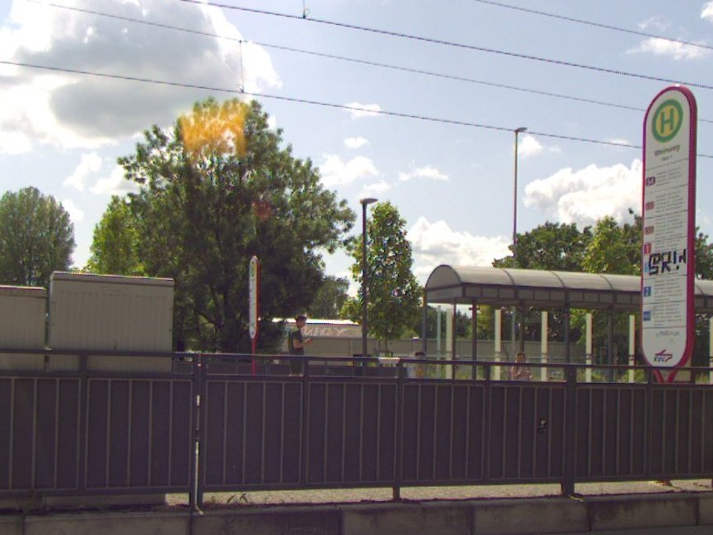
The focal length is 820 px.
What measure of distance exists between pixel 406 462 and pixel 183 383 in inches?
66.4

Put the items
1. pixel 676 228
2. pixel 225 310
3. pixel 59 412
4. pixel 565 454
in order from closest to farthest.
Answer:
pixel 59 412 → pixel 565 454 → pixel 676 228 → pixel 225 310

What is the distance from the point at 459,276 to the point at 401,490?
13147 millimetres

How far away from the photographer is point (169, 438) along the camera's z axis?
5043 millimetres

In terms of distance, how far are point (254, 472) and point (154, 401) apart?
32.0 inches

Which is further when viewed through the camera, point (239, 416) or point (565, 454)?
point (565, 454)

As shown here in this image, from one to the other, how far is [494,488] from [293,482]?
5.57ft

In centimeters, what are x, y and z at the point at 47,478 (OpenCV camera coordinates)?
(-188, 122, 474)

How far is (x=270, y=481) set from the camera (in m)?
5.25

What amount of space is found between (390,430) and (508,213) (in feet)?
120

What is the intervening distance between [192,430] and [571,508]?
2880 mm

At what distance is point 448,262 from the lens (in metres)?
19.2

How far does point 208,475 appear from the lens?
5110 millimetres

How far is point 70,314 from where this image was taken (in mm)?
4860

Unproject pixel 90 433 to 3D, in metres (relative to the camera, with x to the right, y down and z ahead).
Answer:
(-1.63, 0.97, 4.82)

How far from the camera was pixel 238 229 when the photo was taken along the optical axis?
50251 millimetres

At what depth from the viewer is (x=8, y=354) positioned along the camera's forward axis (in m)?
4.74

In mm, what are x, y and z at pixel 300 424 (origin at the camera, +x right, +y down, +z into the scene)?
(-380, 997, 5335)

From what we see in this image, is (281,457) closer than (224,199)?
Yes

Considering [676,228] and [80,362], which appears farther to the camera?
[676,228]

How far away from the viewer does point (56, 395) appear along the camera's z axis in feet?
15.8

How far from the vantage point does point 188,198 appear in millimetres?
48381

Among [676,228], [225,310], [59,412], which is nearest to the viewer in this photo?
[59,412]
